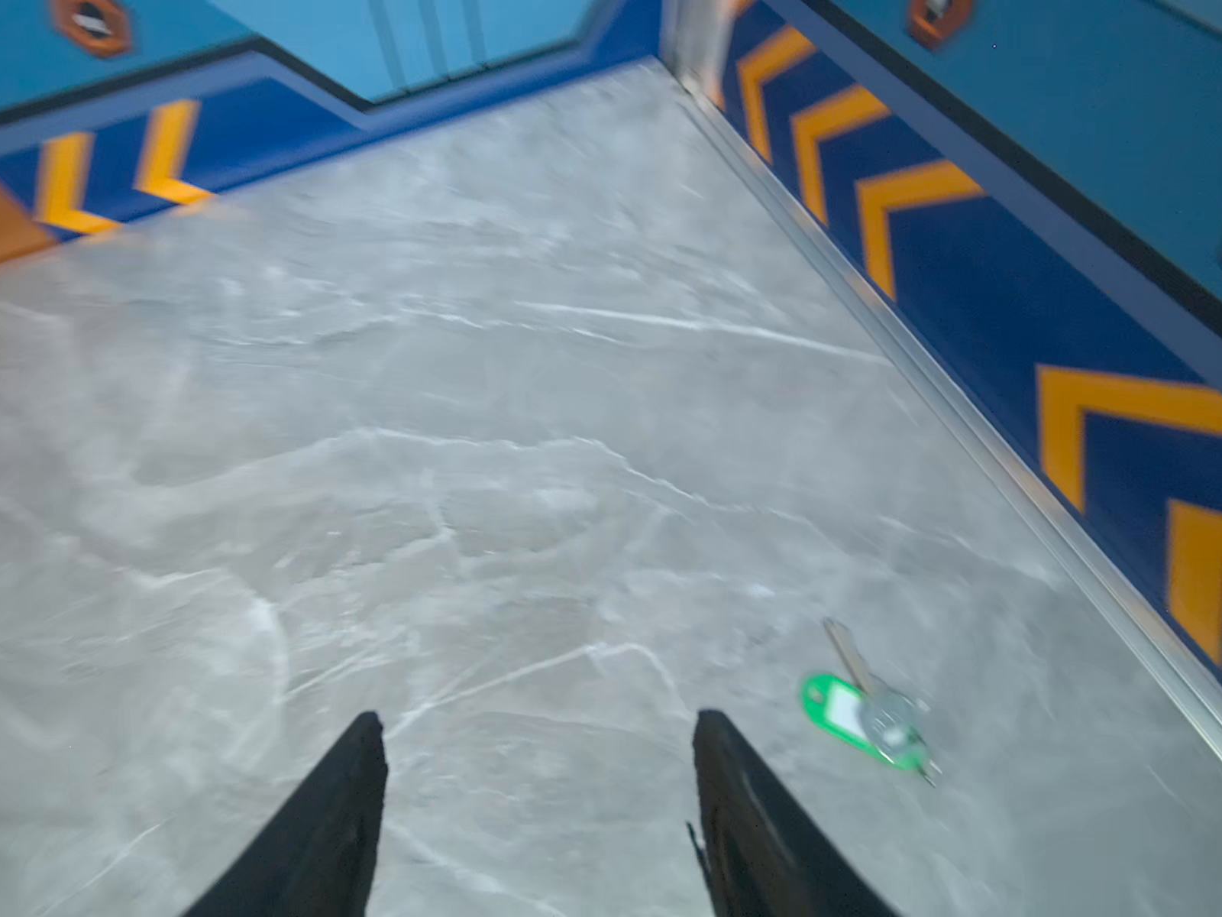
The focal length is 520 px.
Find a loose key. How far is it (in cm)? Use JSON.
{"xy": [863, 719], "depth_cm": 22.1}
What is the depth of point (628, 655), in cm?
24.1
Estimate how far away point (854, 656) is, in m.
0.232
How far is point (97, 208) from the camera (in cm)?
43.6
